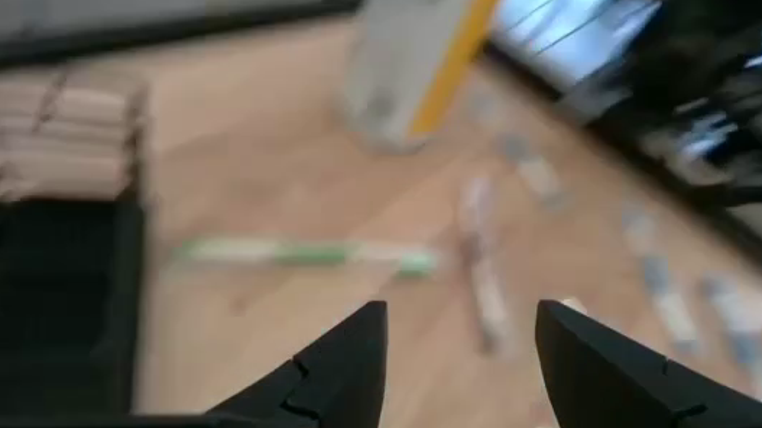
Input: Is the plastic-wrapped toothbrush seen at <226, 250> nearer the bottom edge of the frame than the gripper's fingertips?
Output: no
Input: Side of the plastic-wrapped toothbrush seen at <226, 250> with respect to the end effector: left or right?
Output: left
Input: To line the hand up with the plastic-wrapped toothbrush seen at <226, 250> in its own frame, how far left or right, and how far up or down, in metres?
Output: 0.138 to the left / 0.061 down
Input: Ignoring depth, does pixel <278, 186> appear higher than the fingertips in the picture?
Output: yes
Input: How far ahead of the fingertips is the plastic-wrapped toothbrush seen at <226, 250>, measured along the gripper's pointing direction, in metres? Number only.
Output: 0.193
